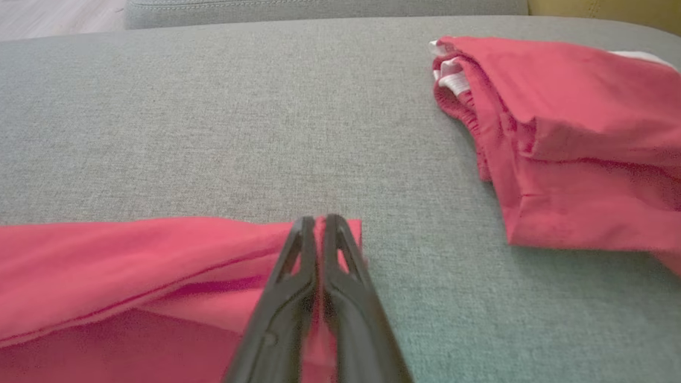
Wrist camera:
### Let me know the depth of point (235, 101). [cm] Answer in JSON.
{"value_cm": 23.5}

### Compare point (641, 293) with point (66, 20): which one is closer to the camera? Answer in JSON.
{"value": "point (641, 293)"}

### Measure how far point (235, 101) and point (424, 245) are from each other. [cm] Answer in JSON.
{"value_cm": 14.9}

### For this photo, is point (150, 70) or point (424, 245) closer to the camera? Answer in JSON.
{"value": "point (424, 245)"}

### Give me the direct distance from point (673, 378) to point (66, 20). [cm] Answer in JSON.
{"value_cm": 161.9}

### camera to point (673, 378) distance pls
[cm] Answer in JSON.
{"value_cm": 14.1}

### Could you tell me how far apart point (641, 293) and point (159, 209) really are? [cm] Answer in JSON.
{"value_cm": 22.4}

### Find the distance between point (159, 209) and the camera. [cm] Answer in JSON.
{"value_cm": 18.0}

